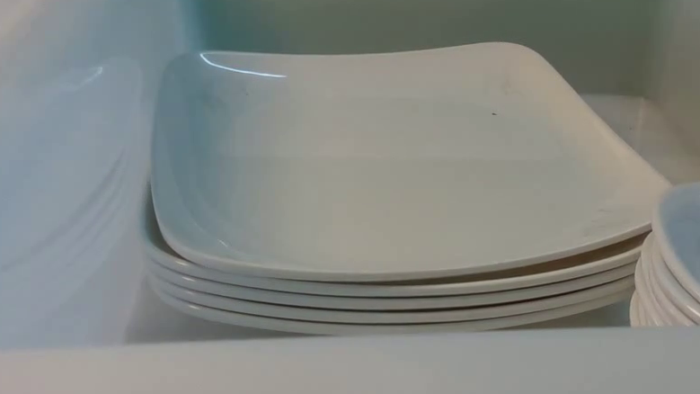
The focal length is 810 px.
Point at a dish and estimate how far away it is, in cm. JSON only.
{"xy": [307, 139], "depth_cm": 45.6}
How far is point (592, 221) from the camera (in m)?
0.393
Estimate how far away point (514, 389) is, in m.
0.138
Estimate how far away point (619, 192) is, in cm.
41.3
